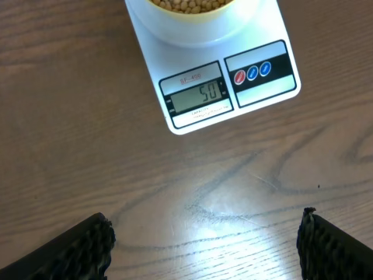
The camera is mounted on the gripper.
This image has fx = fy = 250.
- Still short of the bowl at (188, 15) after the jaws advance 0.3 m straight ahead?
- no
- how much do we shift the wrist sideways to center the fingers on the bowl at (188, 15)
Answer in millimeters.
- 14 mm to the left
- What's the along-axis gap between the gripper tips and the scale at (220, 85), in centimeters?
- 19.7 cm
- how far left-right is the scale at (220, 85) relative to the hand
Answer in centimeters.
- 1.5 cm to the right
